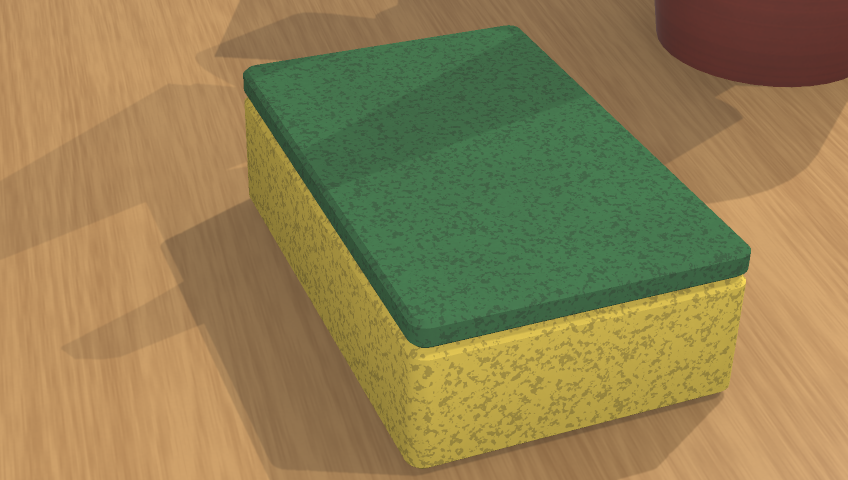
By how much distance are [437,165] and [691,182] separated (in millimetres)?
91

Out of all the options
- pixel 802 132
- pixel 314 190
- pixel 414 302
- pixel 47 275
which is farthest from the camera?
pixel 802 132

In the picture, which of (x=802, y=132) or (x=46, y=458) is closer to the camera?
(x=46, y=458)

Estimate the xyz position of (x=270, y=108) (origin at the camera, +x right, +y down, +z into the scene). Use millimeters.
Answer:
(-33, -29, 328)

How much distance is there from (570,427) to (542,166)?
5.5 centimetres

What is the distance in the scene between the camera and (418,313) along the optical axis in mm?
265

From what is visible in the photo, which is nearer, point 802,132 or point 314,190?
point 314,190

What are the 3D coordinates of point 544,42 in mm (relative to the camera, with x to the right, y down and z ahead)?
(35, -57, 439)

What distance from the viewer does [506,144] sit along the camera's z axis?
1.038 ft

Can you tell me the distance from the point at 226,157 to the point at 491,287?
0.127 m

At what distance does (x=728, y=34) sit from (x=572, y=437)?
16.2 centimetres

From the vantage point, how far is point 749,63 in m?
0.415

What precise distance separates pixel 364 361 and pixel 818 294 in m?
0.107

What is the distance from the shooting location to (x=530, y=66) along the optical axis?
0.347 metres

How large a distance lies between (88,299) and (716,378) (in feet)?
0.440

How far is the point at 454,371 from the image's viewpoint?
0.271m

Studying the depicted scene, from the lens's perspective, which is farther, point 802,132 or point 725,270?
point 802,132

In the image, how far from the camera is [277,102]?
0.330 meters

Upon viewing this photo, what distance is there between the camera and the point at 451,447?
0.280 metres

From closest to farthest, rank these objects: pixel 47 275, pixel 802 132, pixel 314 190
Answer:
pixel 314 190 → pixel 47 275 → pixel 802 132

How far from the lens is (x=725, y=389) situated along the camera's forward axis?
0.302 meters

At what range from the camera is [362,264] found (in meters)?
0.284

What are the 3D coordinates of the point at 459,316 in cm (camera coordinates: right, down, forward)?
(0.6, 1.3, 26.5)
